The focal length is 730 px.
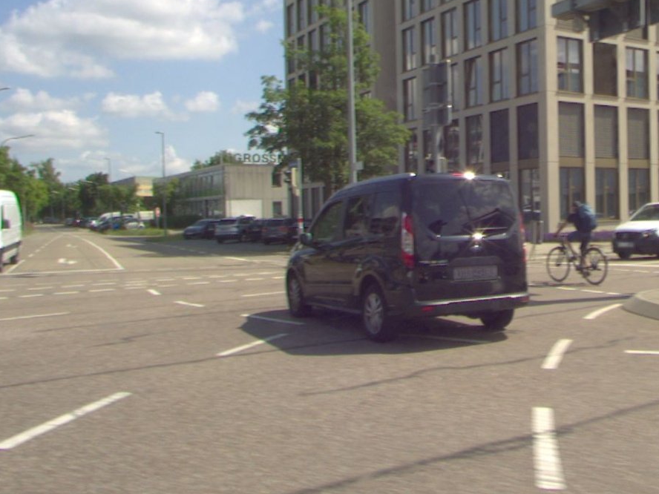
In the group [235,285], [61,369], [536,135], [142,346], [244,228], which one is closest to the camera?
[61,369]

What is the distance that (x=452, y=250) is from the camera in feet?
24.5

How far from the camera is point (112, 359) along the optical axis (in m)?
8.37

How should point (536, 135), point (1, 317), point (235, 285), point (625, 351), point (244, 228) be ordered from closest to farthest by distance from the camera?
point (625, 351), point (1, 317), point (235, 285), point (536, 135), point (244, 228)

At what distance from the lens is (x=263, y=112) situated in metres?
35.2

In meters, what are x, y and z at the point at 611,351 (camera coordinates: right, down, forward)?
(3.09, 1.12, 7.64)

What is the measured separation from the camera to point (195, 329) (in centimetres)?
1040

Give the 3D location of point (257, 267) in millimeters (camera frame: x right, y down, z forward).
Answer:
(-2218, 623, 24429)

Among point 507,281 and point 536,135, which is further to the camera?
point 536,135

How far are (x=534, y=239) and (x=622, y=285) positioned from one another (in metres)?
6.79

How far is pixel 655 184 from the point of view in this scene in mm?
41727

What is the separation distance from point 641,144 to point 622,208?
4178 mm

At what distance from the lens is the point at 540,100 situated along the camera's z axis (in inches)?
1525

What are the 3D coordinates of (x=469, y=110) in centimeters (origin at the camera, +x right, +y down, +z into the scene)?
(886, -831, 4523)

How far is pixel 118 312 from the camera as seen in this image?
41.5 feet

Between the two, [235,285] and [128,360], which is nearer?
[128,360]

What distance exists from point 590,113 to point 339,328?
3395 centimetres

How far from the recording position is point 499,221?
853cm

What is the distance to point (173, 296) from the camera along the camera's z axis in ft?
49.9

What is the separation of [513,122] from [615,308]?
32.3m

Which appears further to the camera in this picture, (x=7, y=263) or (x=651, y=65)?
(x=651, y=65)

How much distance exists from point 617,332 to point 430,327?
2.79m

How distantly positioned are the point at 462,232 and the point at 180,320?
4.98 m
